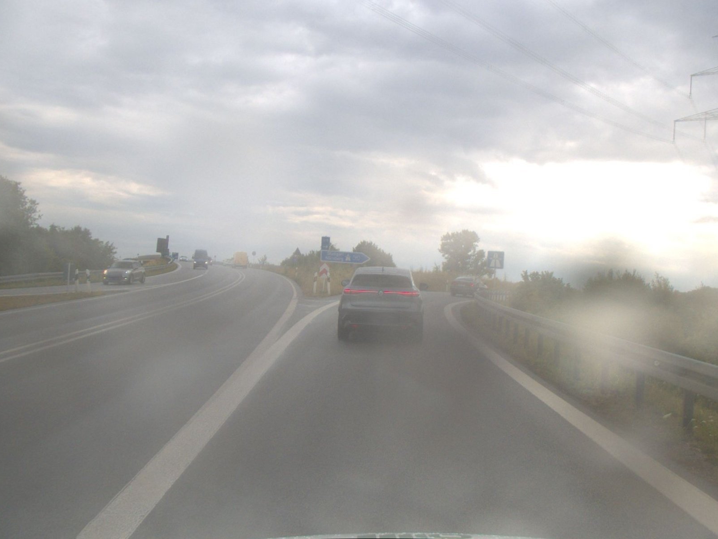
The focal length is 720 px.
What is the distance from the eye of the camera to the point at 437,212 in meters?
36.5

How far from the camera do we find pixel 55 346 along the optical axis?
13.1 m

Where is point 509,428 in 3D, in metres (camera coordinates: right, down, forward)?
(1.46, 1.47, 7.00)

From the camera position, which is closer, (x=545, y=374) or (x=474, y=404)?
(x=474, y=404)

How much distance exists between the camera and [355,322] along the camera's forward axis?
13823 mm

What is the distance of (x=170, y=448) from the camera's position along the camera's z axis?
588 cm

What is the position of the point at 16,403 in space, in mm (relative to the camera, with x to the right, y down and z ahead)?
(-3597, 1336, 7709)

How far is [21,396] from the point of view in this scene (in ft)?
27.3

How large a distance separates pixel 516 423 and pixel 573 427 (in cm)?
56

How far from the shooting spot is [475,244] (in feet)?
119

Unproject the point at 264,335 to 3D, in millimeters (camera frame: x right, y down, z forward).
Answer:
(-1977, 1319, 15219)

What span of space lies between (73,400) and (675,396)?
7472 mm

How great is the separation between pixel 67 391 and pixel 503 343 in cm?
946

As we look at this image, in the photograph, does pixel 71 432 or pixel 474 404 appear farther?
pixel 474 404

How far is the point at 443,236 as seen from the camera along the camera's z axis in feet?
119

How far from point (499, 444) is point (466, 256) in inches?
1194

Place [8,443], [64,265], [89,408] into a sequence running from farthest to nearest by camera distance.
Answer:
[64,265] → [89,408] → [8,443]

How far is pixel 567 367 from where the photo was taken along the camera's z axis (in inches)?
470

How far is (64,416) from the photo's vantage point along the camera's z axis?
7028 millimetres

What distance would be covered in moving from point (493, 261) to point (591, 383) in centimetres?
2609

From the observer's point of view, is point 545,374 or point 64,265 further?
point 64,265

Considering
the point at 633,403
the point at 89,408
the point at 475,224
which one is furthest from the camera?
the point at 475,224

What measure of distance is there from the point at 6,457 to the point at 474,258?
31.8 meters
